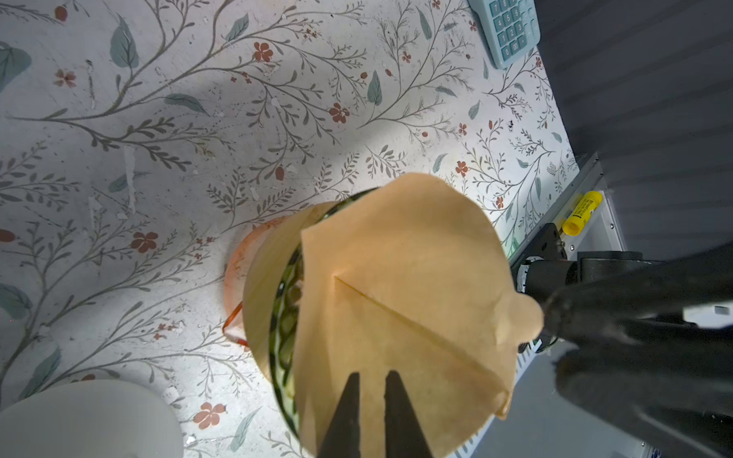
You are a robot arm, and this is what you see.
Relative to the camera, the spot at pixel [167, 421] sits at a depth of 170 mm.
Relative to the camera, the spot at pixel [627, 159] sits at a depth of 476 mm.
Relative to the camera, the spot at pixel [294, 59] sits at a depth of 244 mm.
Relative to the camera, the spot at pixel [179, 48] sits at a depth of 204 mm.
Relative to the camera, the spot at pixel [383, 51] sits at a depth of 289 mm.
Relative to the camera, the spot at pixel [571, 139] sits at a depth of 521 mm.
